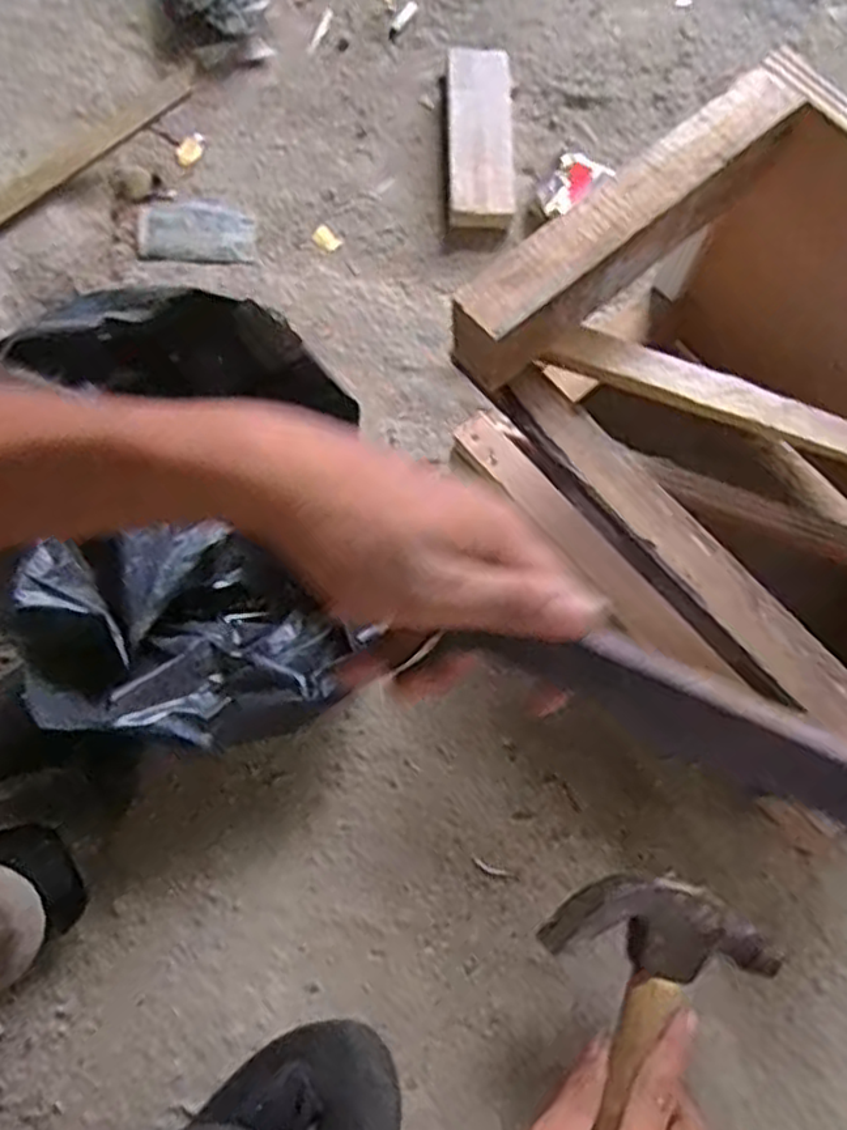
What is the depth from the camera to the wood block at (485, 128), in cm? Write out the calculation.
Opposite edges: (479, 49), (481, 231)
Real size parallel to the image plane ≈ 14.3 cm
Size in the image = √((481 - 479)² + (231 - 49)²) = 182 px
Focal length ≈ 820 px
Depth = focal length × real size / size in the image = 820 × 14.3 / 182 = 64.4 cm
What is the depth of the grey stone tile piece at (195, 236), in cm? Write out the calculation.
Opposite edges: (136, 231), (256, 231)
Real size parallel to the image plane ≈ 9.2 cm
Size in the image = 256 - 136 = 120 px
Depth = focal length × real size / size in the image = 820 × 9.2 / 120 = 62.9 cm
